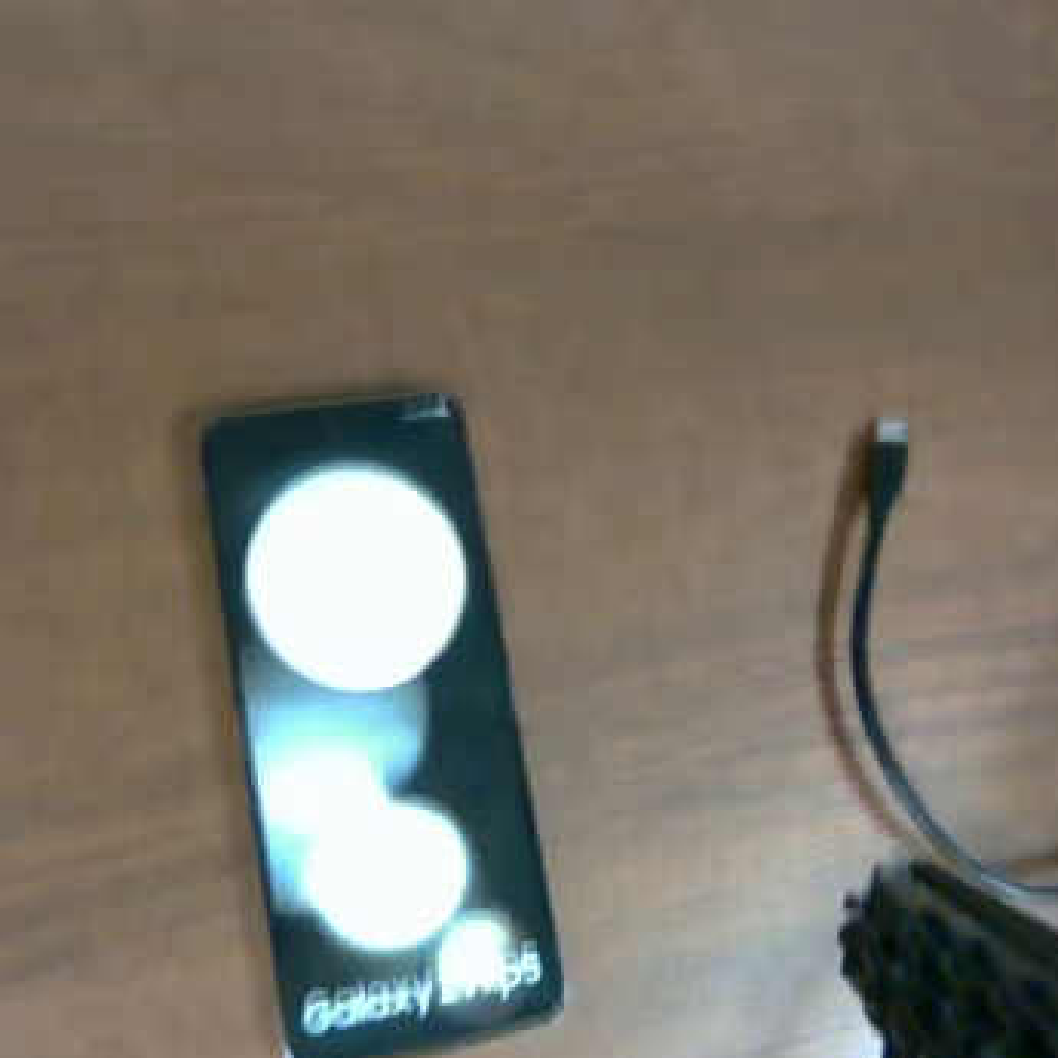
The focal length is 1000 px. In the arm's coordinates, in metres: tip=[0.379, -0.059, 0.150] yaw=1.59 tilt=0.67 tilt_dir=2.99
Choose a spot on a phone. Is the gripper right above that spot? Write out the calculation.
Phone: at (360, 599)
Where the gripper would land: (323, 816)
Error right in the picture ≈ 0.008 m
Error up in the picture ≈ 0.055 m
Picture right, in the arm's axes = (cos(yaw), sin(yaw)) = (cos(1.59), sin(1.59)) = (-0.019, 1.000)
Picture up, in the arm's axes = (-sin(yaw), cos(yaw)) = (-1.000, -0.019)
Move = error right × picture right + error up × picture up = 0.008 × (-0.019, 1.000) + 0.055 × (-1.000, -0.019) = (-0.055, 0.007) m
Target = tip + move = (0.379, -0.059) + (-0.055, 0.007) = (0.324, -0.052) m
Length of the move = √((-0.055)² + 0.007²) = 0.055 m
Lined up (within 0.02 m)? 0.055 ≥ 0.02, so no
